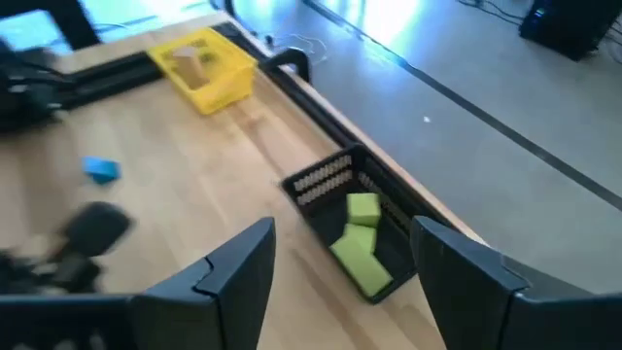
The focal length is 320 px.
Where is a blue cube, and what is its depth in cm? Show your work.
Location: (100, 168)
Edge pixels: (101, 158), (101, 184)
Size in pixels = 184 - 158 = 26 px
Physical size: about 3.3 cm
Depth = focal length * physical size / size in pixels = 320 * 3.3 / 26 = 40.6 cm
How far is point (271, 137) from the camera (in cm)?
45.9
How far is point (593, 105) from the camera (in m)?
1.897
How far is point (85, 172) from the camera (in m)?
0.418
